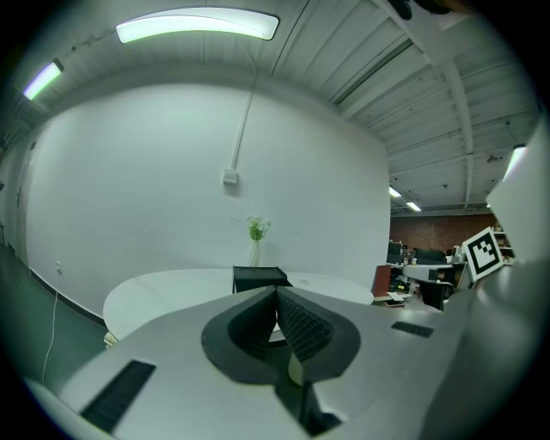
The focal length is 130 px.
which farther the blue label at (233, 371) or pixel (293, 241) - no blue label visible
box pixel - (260, 278)
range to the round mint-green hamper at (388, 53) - not visible
